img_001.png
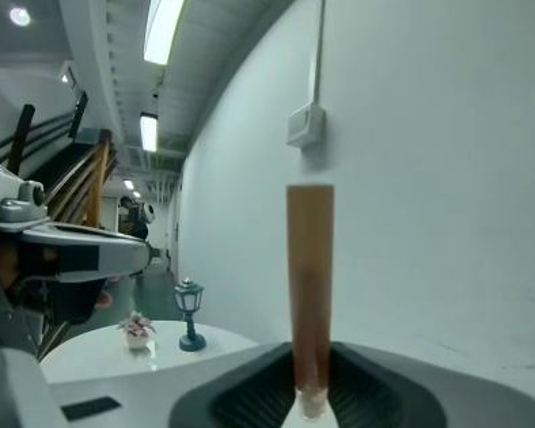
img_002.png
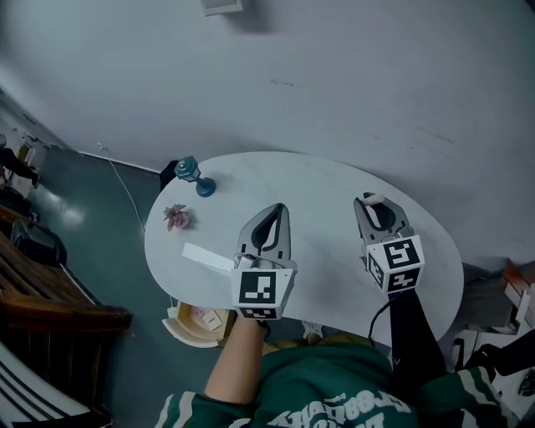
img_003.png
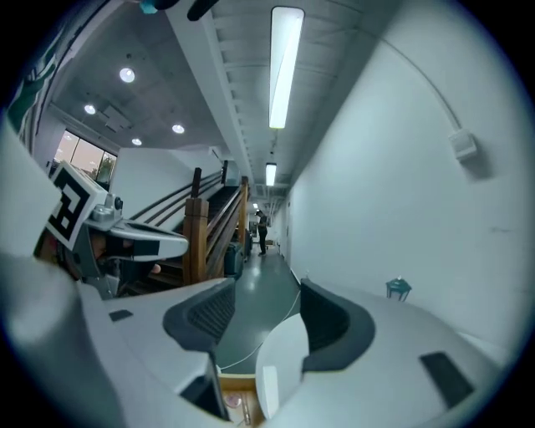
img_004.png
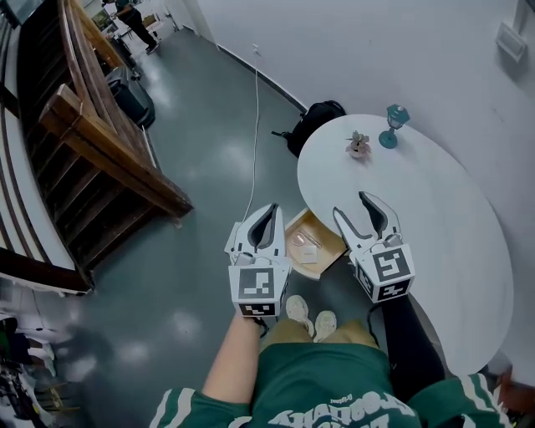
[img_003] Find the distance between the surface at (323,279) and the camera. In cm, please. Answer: 123.2 cm
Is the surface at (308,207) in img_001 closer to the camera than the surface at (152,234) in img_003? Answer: Yes
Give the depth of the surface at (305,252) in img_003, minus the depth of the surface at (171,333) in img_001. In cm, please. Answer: 140.0 cm
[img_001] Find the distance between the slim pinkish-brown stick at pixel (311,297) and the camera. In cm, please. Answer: 7.2 cm
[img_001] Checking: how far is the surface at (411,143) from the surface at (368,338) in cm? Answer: 34.2 cm
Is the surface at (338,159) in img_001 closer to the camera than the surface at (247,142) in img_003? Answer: Yes
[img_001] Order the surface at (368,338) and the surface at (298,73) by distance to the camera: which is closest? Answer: The surface at (368,338)
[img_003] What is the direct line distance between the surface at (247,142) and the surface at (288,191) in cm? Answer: 222.8 cm
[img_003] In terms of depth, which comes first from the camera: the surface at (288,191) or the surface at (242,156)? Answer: The surface at (242,156)
